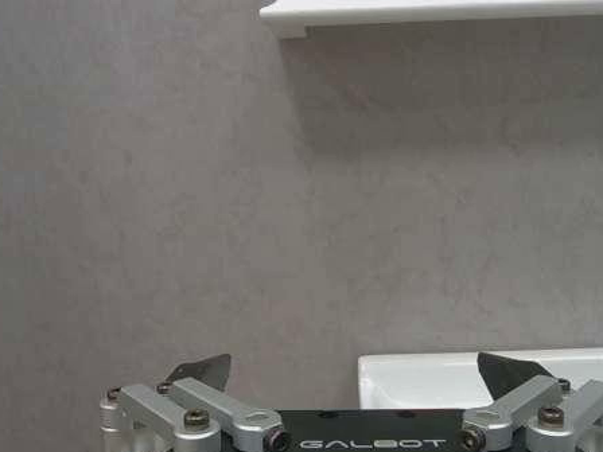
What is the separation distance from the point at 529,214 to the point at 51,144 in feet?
1.762

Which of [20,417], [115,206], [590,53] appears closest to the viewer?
[590,53]

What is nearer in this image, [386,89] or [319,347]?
[386,89]

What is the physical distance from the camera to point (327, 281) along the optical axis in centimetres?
61.5

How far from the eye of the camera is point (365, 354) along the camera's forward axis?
2.077 ft

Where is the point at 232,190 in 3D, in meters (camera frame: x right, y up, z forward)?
(-0.076, 0.040, 0.597)

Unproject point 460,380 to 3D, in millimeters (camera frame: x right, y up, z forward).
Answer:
(186, -179, 600)

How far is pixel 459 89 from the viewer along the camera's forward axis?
552 mm

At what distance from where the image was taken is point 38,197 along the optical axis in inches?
24.22

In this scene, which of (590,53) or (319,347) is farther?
(319,347)

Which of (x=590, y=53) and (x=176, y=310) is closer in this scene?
(x=590, y=53)

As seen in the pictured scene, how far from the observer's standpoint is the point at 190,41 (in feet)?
1.851

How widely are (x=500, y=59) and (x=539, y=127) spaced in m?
0.083

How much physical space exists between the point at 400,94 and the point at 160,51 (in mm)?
257

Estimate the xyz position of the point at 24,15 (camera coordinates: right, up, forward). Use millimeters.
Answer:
(-288, 220, 571)

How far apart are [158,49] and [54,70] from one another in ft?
0.380

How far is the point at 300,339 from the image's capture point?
635 millimetres

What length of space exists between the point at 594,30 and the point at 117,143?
517mm

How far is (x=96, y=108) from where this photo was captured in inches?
23.11

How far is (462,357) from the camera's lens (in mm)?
612

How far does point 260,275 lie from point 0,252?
306 millimetres

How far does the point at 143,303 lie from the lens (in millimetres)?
638

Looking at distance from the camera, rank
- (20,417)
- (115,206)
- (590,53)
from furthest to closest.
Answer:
(20,417) → (115,206) → (590,53)
